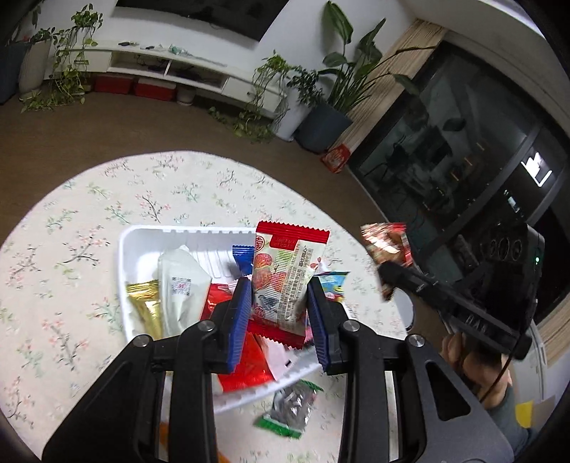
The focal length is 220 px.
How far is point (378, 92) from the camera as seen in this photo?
73.71 inches

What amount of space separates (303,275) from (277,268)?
14mm

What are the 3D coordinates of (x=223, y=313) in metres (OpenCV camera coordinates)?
(-0.023, 0.037, 0.088)

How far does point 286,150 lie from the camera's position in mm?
1913

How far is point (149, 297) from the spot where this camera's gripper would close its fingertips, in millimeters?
120

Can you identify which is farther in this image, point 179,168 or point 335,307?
point 179,168

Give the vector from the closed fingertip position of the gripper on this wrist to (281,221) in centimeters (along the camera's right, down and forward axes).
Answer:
(0.8, -4.8, 23.6)

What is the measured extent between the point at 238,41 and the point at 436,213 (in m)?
2.837

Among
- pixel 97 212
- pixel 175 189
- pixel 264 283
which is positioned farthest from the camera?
pixel 175 189

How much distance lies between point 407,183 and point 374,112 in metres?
0.987

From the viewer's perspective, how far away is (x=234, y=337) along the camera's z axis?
7.5cm

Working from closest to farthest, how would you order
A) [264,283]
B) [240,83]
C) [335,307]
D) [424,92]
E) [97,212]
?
[335,307] → [264,283] → [97,212] → [240,83] → [424,92]

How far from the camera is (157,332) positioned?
6.08 inches

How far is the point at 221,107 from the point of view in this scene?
163.8cm

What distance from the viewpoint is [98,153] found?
2.470 feet

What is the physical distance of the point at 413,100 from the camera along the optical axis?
1990 millimetres

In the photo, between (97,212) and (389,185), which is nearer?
(97,212)

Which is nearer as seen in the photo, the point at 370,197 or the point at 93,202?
the point at 93,202

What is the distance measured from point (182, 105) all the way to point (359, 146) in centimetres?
209.0

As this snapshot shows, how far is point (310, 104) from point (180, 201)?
1.962 meters

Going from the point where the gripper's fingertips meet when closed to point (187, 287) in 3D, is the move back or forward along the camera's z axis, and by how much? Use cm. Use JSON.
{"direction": "forward", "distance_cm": 3.8}

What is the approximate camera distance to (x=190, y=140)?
1212 mm

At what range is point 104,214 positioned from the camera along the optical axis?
0.208 meters

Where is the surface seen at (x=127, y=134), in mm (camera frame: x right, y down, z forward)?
(-845, -534, 939)

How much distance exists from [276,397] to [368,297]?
0.847 feet

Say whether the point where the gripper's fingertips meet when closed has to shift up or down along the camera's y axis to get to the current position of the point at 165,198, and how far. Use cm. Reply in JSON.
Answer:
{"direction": "up", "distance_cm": 7.6}

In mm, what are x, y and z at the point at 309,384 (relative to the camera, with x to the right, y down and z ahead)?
(38, 184, 211)
